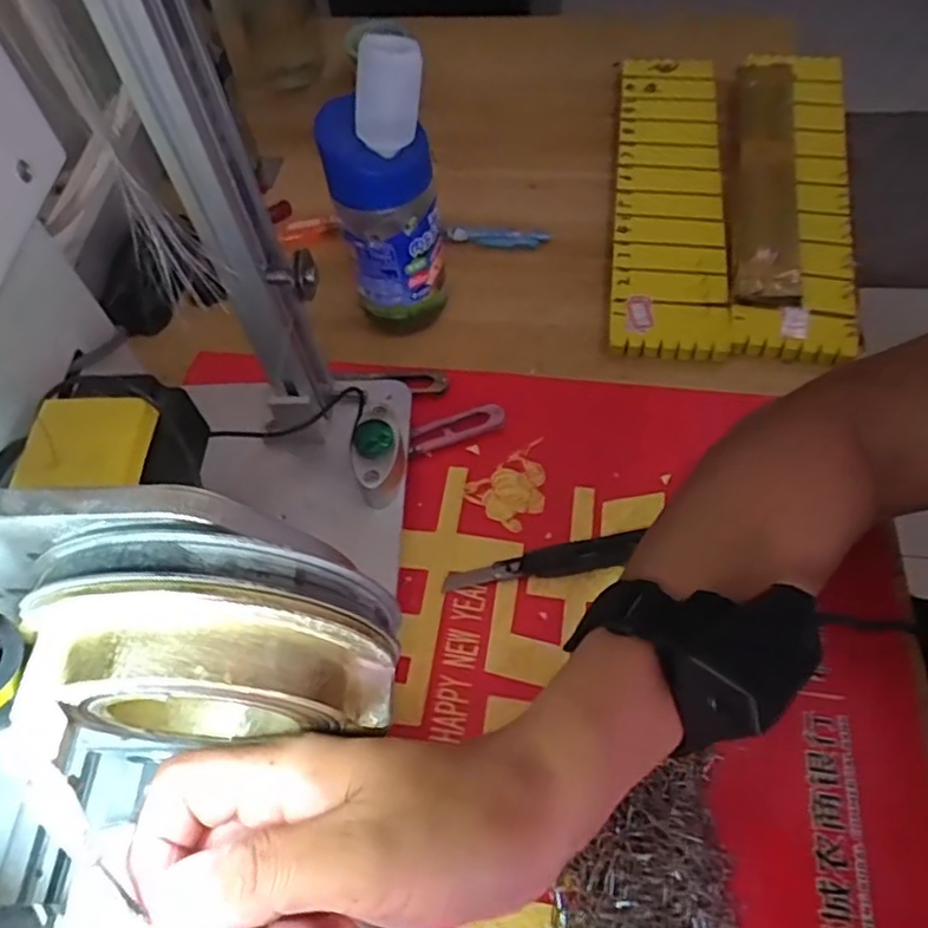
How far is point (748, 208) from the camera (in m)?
0.552
